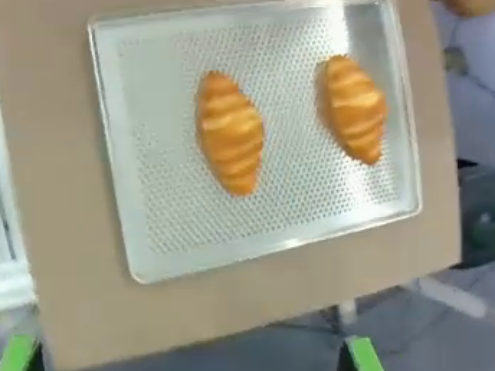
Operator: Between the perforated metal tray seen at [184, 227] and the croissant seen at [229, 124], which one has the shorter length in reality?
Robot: the croissant
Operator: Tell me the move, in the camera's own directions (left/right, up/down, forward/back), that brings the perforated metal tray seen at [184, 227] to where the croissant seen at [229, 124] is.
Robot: right by 4.9 centimetres; up by 11.5 centimetres; back by 4.4 centimetres
